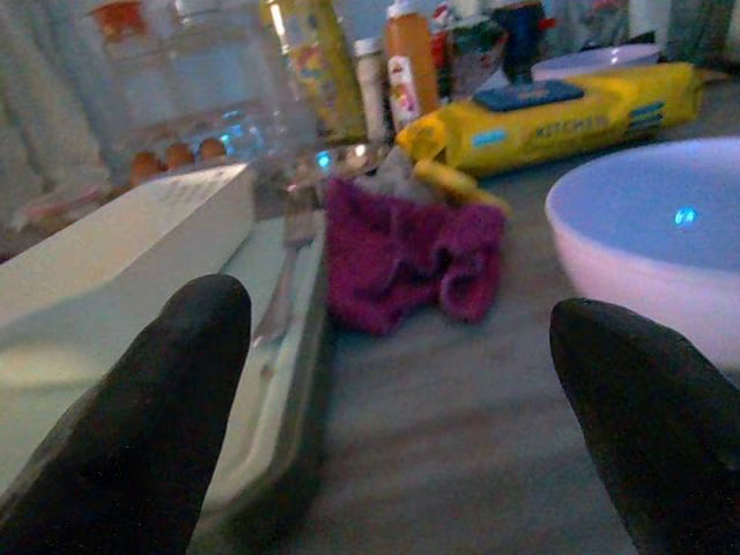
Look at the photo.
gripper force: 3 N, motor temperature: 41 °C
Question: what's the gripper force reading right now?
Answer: the gripper force is 3 N.

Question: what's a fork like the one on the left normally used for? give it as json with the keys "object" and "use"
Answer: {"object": "fork", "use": "picking up and eating food"}

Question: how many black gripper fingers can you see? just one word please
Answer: two

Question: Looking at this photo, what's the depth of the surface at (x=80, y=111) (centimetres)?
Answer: ~68.0 cm

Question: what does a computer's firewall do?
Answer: a firewall filters network traffic to block connections that aren't allowed.

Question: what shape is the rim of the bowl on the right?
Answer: the bowl's rim is round.

